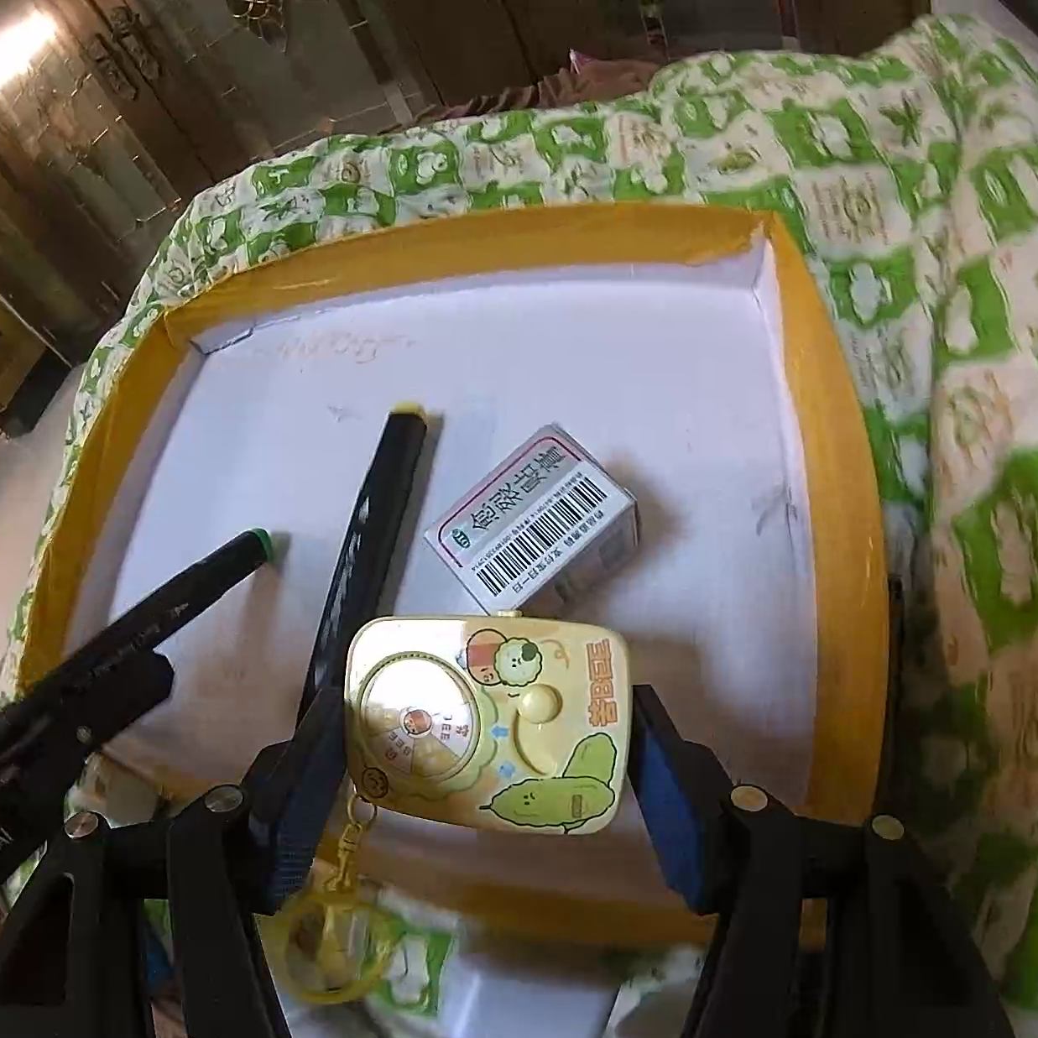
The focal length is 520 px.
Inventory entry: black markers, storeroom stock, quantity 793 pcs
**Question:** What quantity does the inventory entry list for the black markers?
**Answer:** The entry lists 793 pcs of black markers.

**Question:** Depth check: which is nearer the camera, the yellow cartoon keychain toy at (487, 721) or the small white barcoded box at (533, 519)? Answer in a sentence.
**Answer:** Of the yellow cartoon keychain toy at (487, 721) and the small white barcoded box at (533, 519), the one in front from the camera's view is the yellow cartoon keychain toy.

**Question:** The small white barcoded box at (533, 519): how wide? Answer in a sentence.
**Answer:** The breadth of the small white barcoded box at (533, 519) is about 0.048 m.

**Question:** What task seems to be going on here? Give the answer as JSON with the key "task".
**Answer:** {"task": "picking up or placing a small object with a gripper at a shallow tray"}

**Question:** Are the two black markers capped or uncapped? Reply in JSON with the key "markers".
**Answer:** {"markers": "capped"}

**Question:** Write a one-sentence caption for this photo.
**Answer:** A black gripper holds a pale yellow cartoon toy over a shallow white tray with yellow edges, set on a green and white patterned cloth.

